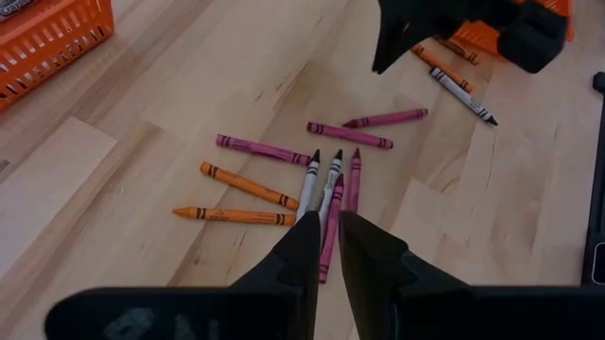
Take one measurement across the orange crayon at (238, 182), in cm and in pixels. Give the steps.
Physical size ≈ 8.4 cm
Edges: (200, 166), (298, 207)
Size in pixels = √((298 − 200)² + (207 − 166)²) = 106 px
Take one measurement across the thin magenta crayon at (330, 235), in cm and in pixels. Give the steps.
Physical size ≈ 9.1 cm
Edges: (321, 282), (342, 174)
Size in pixels = √((342 − 321)² + (282 − 174)²) = 110 px
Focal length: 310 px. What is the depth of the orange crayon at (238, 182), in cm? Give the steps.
Depth = focal length × physical size ÷ size in pixels = 310 × 8.4 ÷ 106 = 24.6 cm
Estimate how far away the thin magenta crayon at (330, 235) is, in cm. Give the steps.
Depth = focal length × physical size ÷ size in pixels = 310 × 9.1 ÷ 110 = 25.6 cm
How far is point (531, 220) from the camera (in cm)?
30.2
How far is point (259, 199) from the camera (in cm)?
24.9
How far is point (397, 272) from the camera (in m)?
0.063
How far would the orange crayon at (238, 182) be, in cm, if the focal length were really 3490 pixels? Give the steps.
Depth = focal length × physical size ÷ size in pixels = 3490 × 8.4 ÷ 106 = 276.6 cm
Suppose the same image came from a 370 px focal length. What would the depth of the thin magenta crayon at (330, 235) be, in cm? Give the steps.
Depth = focal length × physical size ÷ size in pixels = 370 × 9.1 ÷ 110 = 30.6 cm
